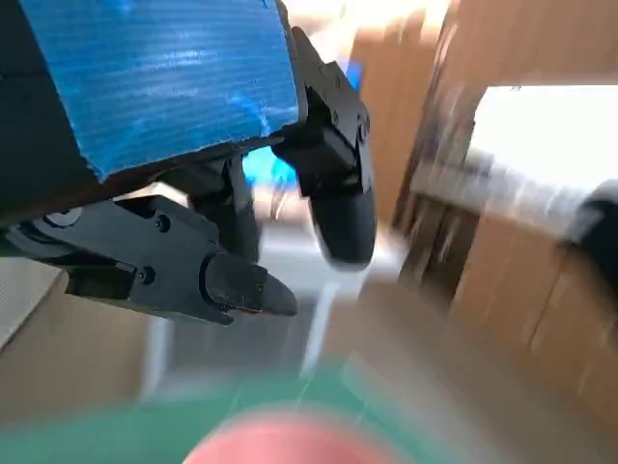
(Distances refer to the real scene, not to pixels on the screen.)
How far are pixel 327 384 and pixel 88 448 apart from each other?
1.093ft

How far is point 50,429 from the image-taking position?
404 millimetres

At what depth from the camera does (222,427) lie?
46.2 centimetres

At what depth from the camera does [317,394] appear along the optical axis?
22.35 inches

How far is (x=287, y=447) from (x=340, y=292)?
816 millimetres

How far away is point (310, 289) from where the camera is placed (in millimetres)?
1106

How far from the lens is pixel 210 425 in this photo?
0.46 metres

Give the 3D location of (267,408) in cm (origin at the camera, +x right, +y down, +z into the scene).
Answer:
(-5.4, 23.6, 51.3)

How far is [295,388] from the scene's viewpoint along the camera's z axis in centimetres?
57.2

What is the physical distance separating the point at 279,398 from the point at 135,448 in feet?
0.65

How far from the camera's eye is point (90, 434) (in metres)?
0.41

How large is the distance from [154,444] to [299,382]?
0.23 meters

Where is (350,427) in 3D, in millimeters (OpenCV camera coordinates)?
(58, 263, 513)

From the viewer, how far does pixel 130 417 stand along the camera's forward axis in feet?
1.46

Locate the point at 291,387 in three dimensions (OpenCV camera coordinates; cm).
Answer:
(-2.5, 23.1, 57.2)

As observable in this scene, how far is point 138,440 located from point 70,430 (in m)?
0.07

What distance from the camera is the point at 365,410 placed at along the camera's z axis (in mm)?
558
